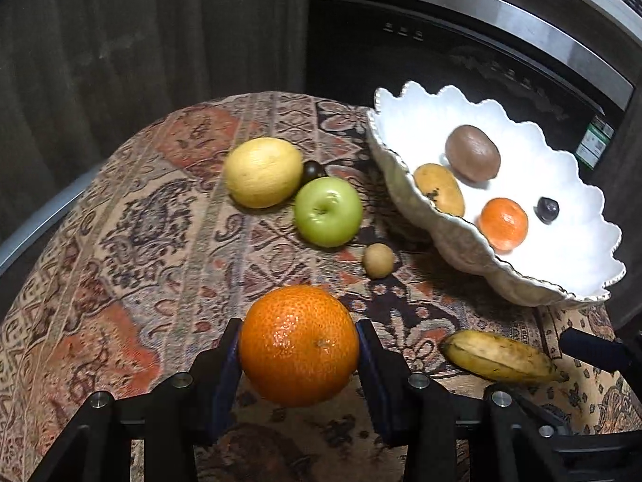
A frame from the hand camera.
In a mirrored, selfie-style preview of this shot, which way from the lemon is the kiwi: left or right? left
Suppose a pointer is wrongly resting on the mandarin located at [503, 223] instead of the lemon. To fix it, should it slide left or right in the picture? left
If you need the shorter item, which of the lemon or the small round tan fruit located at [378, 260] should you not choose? the lemon
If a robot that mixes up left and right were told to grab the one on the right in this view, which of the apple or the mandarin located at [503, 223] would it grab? the apple
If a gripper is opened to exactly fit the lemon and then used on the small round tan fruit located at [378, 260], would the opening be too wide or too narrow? too wide
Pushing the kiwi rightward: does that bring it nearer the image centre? no
